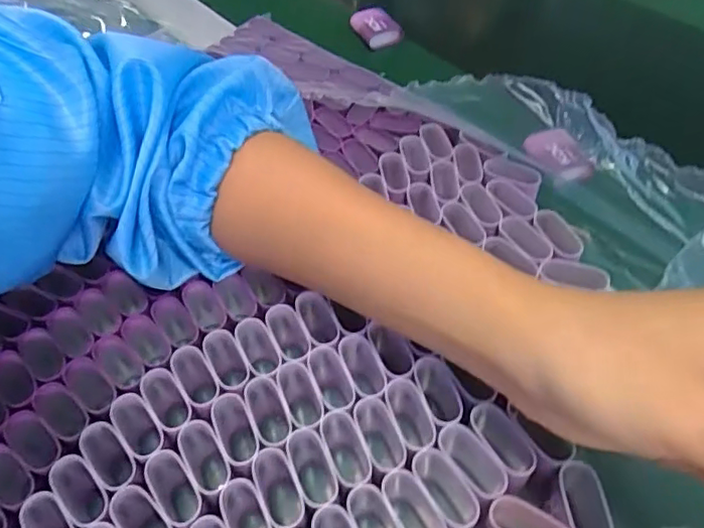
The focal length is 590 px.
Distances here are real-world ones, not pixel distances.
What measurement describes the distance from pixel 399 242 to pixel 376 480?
10.0 centimetres

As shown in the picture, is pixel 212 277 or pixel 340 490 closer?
pixel 340 490

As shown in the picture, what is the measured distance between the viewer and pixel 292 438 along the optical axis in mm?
258

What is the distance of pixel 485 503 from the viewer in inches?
9.29

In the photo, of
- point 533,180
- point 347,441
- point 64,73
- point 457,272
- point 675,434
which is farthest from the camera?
point 533,180

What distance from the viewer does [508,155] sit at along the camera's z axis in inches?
14.13

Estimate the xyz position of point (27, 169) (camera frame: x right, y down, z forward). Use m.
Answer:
(-0.124, -0.036, 0.224)

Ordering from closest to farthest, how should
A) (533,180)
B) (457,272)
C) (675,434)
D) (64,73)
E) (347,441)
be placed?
(675,434) → (457,272) → (64,73) → (347,441) → (533,180)

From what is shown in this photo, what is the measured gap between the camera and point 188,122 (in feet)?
0.85

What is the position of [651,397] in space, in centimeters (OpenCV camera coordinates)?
(8.5, 3.8, 16.7)

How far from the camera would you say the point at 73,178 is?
0.24m

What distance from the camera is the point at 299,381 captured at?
298 mm

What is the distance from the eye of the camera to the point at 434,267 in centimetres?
22.2

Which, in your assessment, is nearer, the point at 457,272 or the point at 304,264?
the point at 457,272

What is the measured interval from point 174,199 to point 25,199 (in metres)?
0.06

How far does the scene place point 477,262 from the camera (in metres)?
0.22

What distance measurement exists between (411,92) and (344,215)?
124 millimetres

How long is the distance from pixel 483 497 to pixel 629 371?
93mm

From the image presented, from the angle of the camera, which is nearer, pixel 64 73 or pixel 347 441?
pixel 64 73

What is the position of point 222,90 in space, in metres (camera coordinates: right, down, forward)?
(-0.060, -0.080, 0.269)

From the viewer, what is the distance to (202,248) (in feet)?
0.97

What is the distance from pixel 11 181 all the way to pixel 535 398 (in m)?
0.21

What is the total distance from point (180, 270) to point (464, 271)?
0.16m
